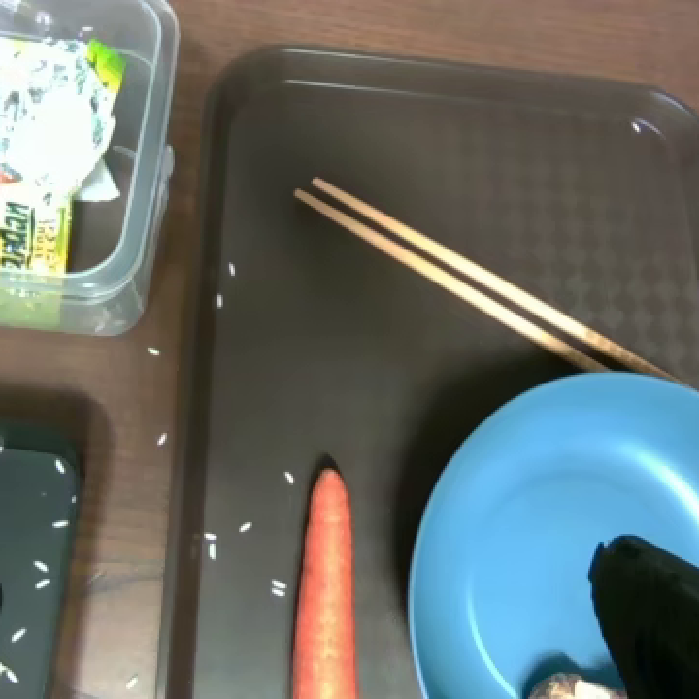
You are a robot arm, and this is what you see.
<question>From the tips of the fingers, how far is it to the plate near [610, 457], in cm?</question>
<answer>26.9</answer>
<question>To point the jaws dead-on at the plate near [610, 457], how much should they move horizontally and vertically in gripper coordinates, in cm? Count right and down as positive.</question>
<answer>(15.6, 11.3)</answer>
